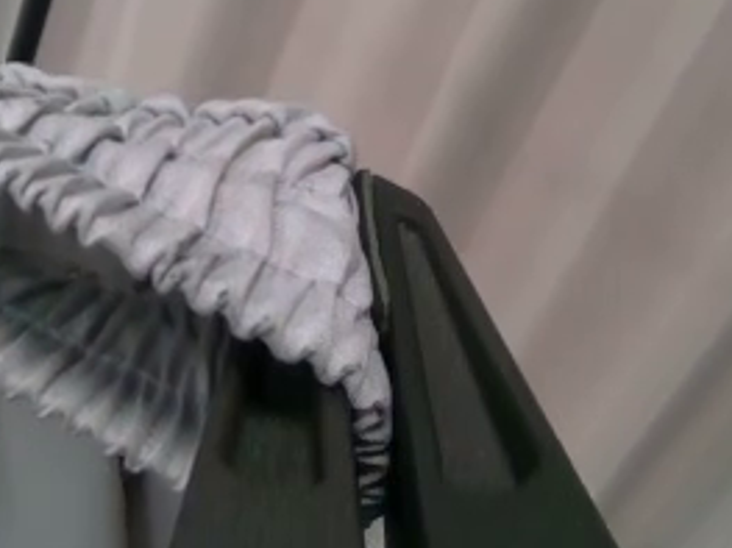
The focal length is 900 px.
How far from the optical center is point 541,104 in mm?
1176

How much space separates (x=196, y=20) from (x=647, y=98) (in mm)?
668

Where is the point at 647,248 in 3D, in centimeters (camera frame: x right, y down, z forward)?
(34.2, -3.3, 115.3)

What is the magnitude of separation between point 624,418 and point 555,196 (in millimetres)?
296

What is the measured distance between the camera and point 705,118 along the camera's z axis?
108.2 centimetres

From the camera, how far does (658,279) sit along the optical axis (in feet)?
3.784

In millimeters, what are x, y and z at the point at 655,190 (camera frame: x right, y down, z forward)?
(347, -103, 1130)

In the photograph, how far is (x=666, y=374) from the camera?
115.1cm

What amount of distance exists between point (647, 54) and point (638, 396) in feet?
1.387

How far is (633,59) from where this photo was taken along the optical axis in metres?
1.106

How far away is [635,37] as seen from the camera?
43.25 inches

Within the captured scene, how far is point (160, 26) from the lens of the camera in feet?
4.581

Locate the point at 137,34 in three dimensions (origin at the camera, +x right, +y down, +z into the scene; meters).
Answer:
(-0.377, -0.394, 1.430)

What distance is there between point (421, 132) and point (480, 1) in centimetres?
18.8

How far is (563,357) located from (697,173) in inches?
11.68

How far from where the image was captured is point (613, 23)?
1.108 m

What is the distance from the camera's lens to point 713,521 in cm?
115.8
